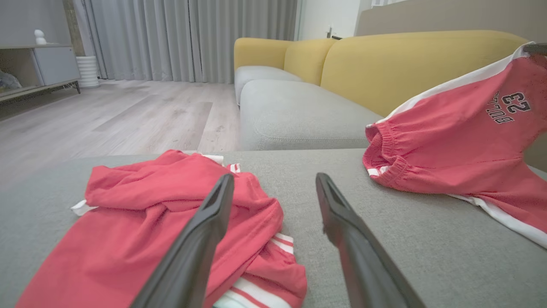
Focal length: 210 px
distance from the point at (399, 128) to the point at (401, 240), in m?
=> 0.183 m
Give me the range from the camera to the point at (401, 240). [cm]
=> 21.7 cm
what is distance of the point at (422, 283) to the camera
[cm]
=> 17.9 cm
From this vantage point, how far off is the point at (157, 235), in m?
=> 0.163 m
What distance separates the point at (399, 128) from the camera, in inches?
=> 12.7 in
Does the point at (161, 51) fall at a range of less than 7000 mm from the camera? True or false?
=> true
